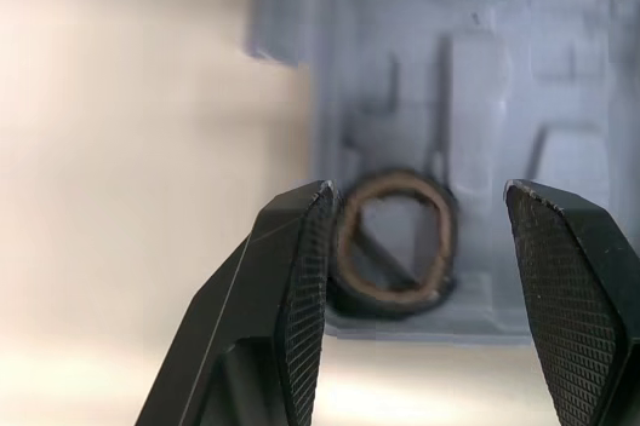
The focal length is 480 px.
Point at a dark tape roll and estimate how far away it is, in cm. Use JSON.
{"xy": [355, 295], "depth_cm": 14.3}
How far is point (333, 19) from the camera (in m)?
0.156
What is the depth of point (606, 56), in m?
0.166
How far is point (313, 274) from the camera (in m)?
0.079
